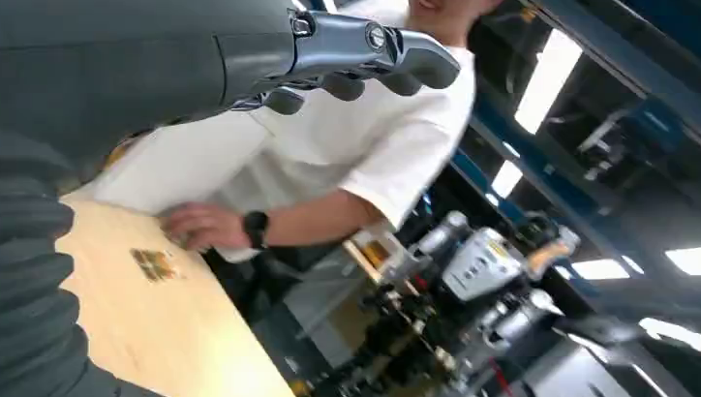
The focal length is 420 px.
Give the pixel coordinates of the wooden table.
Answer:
(180, 332)

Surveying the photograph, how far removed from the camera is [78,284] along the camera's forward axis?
425mm

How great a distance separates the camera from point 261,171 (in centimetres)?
75.3

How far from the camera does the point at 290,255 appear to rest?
1.346 metres

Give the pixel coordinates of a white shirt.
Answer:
(365, 137)

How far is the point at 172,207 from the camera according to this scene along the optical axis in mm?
671

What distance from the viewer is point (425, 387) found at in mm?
2482

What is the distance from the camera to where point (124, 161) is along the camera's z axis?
1.770 ft

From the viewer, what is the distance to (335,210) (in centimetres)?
69.9

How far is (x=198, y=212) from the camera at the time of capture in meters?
0.669

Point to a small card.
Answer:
(153, 262)

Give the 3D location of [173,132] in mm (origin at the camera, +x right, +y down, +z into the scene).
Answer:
(-231, -87, 542)
